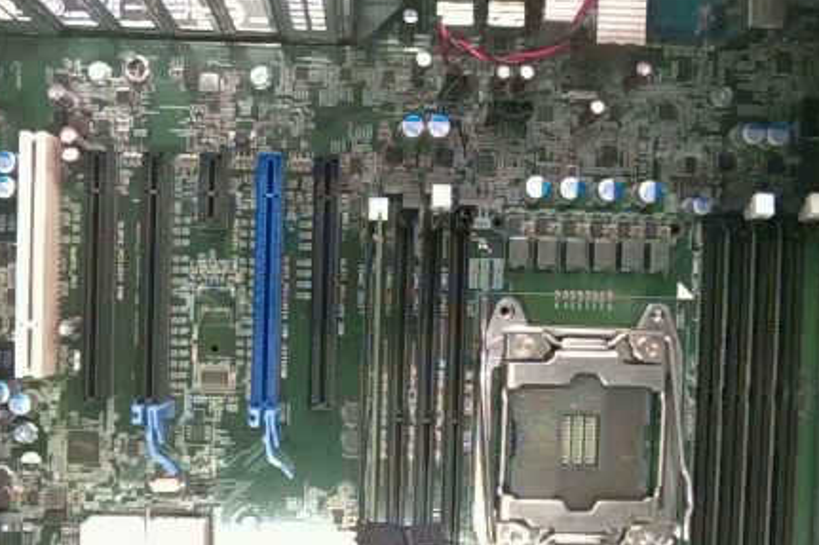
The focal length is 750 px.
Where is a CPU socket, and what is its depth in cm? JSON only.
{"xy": [582, 441], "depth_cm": 27.5}
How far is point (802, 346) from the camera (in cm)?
27.8
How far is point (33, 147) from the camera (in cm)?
25.7
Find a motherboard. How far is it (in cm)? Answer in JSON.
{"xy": [293, 295], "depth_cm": 27.4}
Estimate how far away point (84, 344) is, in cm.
26.4
